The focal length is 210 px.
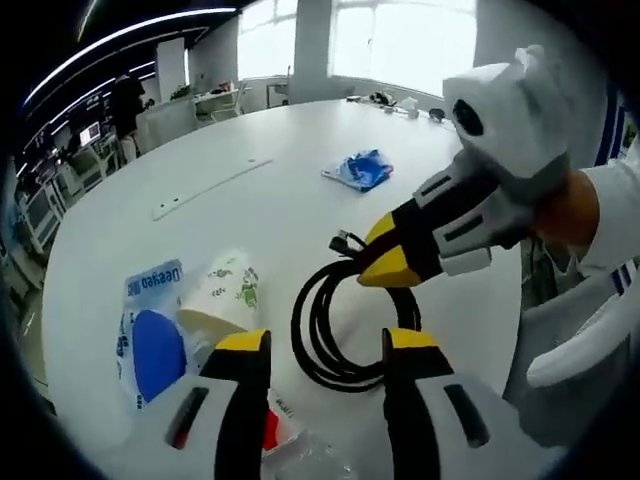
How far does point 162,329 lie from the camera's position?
0.157 meters

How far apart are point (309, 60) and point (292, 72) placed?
399 millimetres

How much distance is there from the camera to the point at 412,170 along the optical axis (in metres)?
0.467

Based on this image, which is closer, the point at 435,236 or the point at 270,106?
the point at 435,236

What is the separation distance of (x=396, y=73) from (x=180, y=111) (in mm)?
2157

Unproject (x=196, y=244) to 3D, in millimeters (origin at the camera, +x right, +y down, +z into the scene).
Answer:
(-188, 10, 263)

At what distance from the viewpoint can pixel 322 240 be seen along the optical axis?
0.282 meters

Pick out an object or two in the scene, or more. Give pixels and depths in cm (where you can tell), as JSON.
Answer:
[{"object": "white table", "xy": [250, 210], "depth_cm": 32.1}, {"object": "small blue wrapper", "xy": [358, 168], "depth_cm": 41.0}, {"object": "coiled black cable", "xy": [345, 325]}, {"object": "long pale strip", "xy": [205, 185], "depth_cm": 37.6}]

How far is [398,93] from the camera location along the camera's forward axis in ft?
6.018

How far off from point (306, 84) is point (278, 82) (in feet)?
2.179

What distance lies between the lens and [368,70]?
190.0 cm

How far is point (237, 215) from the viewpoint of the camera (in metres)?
0.311

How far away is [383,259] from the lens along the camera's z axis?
0.140 metres

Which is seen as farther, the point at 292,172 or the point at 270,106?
the point at 270,106

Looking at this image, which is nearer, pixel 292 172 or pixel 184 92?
pixel 292 172

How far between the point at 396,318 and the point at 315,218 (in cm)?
18.3

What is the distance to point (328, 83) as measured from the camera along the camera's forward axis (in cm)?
227.6

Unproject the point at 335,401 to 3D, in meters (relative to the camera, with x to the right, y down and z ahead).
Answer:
(0.008, 0.143, 0.143)
